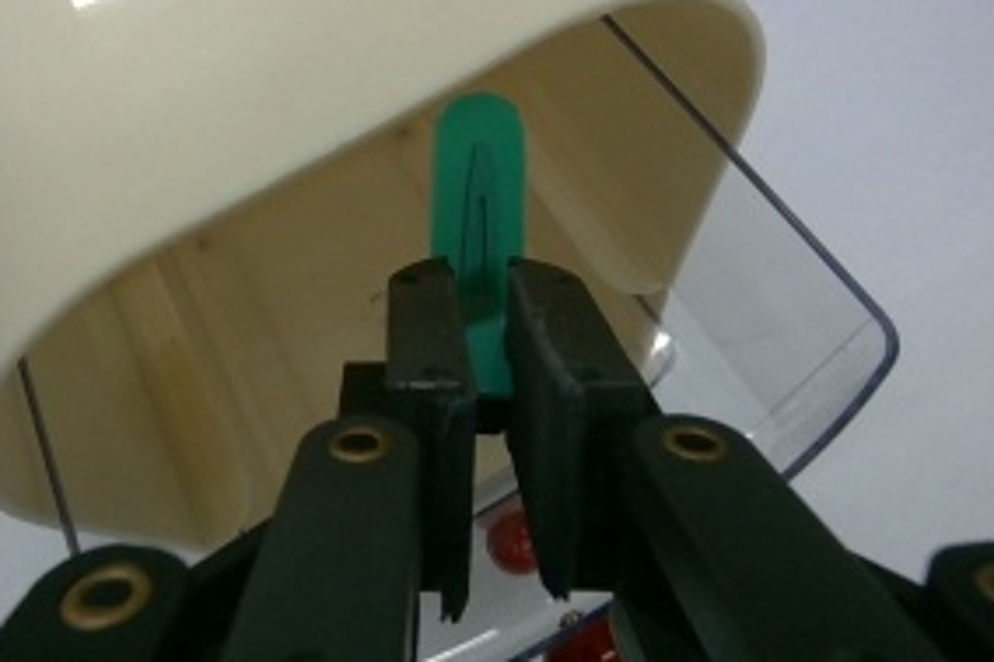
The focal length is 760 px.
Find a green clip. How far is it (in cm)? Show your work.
Pixel: (481, 131)
Endpoints: (432, 246), (523, 246)
Apparent size = 523 - 432 = 91 px
Physical size: about 1.5 cm
Depth = focal length * physical size / apparent size = 760 * 1.5 / 91 = 12.5 cm
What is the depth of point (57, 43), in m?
0.092
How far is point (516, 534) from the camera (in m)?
0.203
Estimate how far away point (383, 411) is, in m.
0.083
